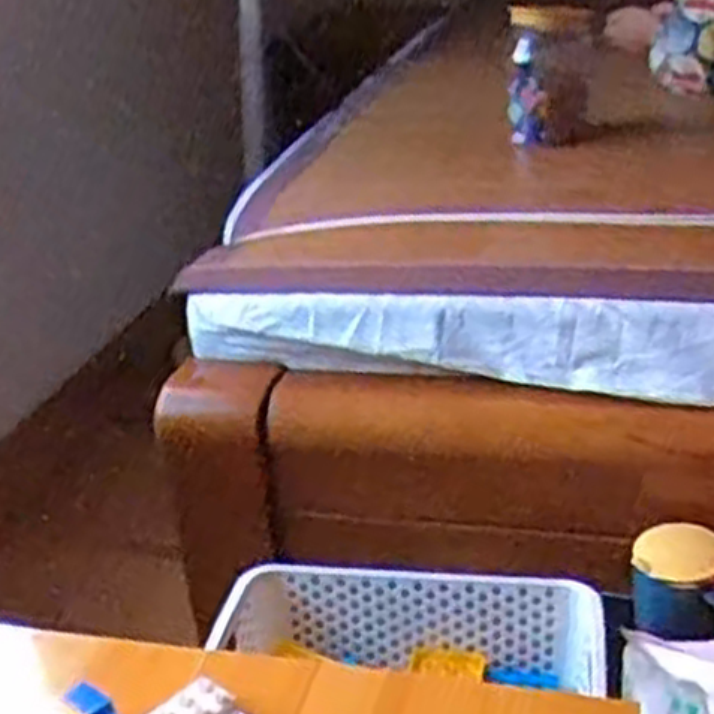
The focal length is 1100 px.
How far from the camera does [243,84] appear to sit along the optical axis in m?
2.016

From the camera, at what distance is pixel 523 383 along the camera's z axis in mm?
1080

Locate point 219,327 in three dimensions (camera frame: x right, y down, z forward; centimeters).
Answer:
(-14.6, -3.1, 117.6)

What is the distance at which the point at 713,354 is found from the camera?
39.93 inches

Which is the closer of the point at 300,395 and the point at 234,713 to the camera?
the point at 234,713

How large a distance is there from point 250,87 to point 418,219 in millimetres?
908

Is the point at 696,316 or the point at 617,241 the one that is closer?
the point at 696,316

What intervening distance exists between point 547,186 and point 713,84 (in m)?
0.371

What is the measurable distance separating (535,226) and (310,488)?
1.207ft

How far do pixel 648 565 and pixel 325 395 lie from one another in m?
0.373

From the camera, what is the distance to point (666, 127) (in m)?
1.776

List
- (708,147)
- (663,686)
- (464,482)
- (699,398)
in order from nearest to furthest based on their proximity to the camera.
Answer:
(663,686)
(699,398)
(464,482)
(708,147)

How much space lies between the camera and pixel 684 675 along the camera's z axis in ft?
2.732

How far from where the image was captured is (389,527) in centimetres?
118.7

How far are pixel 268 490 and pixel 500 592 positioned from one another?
0.359m

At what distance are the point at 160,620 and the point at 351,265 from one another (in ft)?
1.533

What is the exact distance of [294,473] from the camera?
118.8 cm

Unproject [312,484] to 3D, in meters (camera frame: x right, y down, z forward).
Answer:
(-0.049, 0.138, 1.187)

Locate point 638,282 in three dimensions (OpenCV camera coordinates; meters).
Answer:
(0.273, -0.072, 1.071)

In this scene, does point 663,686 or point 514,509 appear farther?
point 514,509

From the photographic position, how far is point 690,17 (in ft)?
6.017

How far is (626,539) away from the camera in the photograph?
108.7 cm

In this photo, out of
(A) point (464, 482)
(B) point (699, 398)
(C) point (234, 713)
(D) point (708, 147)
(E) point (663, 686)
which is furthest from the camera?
(D) point (708, 147)
